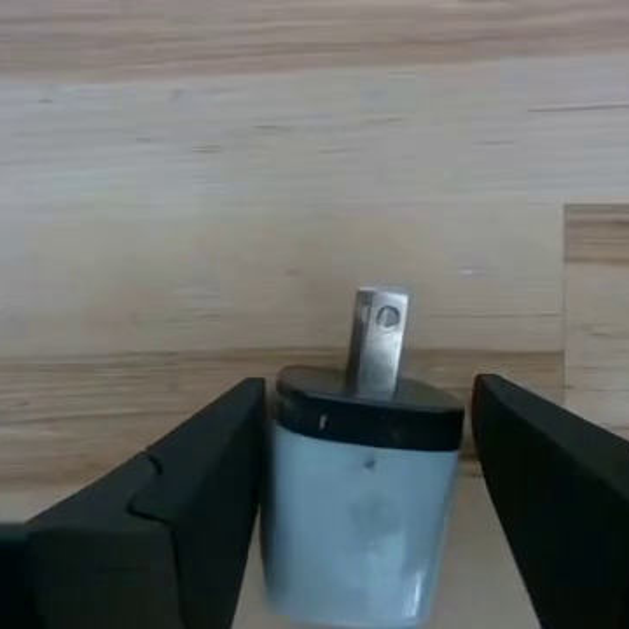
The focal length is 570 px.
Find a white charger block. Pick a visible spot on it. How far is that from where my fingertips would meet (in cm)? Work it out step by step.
Where the fingertips would meet: at (385, 411), depth ≈ 10.9 cm
White charger block: at (360, 497), depth ≈ 8.1 cm
Forward = object depth − fingertip depth = 8.1 − 10.9 = -2.8 cm
Right of the fingertips ≈ -0.6 cm
Down from the fingertips ≈ 0.8 cm
Straight-line distance = √(forward² + right² + down²) = √((-2.8)² + (-0.6)² + 0.8²) = 3.0 cm
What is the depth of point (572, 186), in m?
0.113
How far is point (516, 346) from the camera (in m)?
0.113
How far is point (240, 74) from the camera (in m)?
0.111
